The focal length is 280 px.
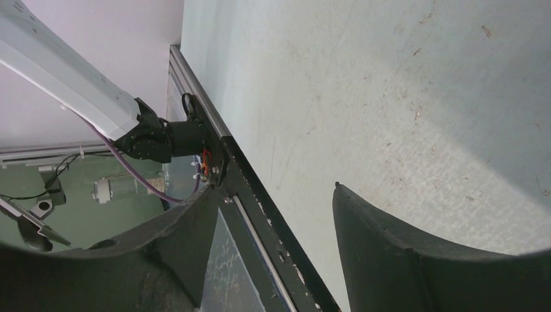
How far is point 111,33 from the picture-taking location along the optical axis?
0.612m

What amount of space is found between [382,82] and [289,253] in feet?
0.718

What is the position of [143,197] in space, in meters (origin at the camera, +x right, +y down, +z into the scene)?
(-0.470, 0.143, 0.974)

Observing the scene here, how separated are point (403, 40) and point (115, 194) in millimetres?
851

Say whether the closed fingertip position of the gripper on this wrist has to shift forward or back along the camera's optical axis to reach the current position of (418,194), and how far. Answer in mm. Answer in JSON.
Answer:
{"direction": "forward", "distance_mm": 35}

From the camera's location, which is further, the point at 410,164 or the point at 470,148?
the point at 410,164

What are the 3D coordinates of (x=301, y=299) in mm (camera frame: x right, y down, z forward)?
(27, 161, 313)

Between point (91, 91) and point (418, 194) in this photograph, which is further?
point (91, 91)

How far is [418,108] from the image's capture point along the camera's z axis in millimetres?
179

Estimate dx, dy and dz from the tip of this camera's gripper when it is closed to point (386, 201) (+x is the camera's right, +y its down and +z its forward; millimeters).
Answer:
(82, 16, 58)

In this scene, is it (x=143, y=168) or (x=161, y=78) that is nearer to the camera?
(x=161, y=78)

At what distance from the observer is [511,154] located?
140 mm

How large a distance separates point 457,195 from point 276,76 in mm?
215

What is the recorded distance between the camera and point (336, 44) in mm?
232

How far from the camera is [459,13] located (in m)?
0.153

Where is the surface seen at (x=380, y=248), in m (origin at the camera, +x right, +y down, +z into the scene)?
(0.030, 0.027, 0.082)

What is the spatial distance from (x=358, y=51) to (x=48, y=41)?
331 mm

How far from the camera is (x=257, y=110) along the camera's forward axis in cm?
35.6

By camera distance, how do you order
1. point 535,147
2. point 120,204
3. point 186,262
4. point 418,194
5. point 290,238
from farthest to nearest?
point 120,204 → point 290,238 → point 418,194 → point 535,147 → point 186,262

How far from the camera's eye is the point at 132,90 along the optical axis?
0.718m

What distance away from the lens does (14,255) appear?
1.46 inches

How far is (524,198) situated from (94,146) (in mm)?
868

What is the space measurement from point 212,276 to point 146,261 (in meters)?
0.579

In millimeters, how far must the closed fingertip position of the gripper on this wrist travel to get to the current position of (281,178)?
177

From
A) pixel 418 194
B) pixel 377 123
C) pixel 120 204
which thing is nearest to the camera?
pixel 418 194

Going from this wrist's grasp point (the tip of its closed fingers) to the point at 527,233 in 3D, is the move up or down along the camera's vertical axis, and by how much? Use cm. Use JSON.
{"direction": "down", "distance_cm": 2.1}

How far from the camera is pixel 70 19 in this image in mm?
562
